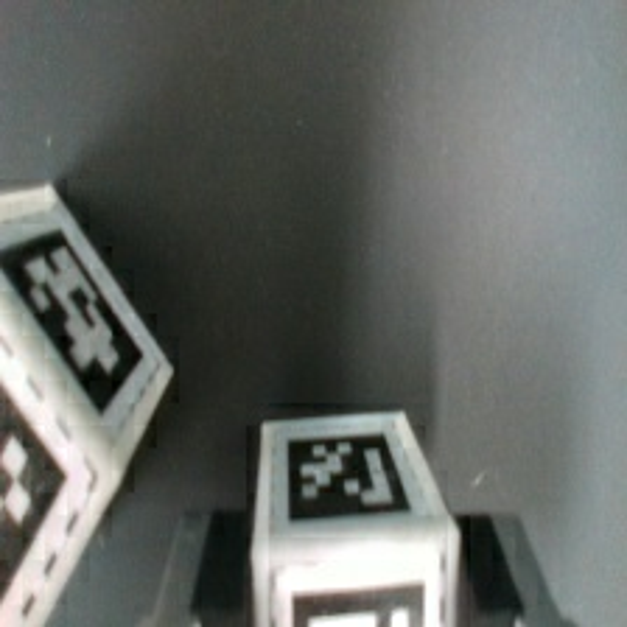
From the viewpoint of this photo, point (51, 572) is 2.5in away.
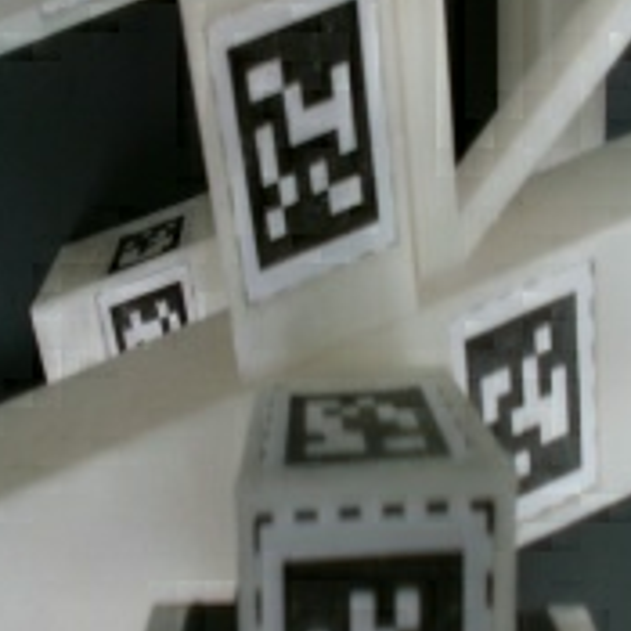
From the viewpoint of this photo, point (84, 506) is 3.8in away.
